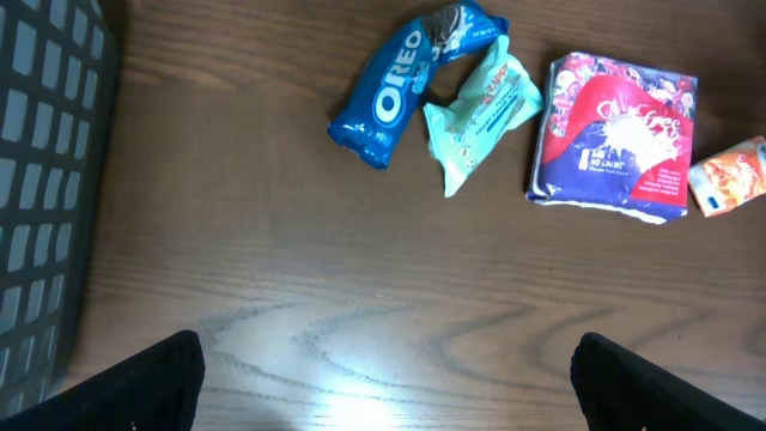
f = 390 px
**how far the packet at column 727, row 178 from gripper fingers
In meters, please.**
About 0.413 meters.

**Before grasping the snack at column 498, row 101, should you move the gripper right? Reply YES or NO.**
YES.

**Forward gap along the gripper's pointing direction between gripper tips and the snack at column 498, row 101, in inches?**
Estimated 10.0 inches.

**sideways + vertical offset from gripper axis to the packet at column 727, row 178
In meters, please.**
The gripper should go 0.314 meters to the right and 0.053 meters down.

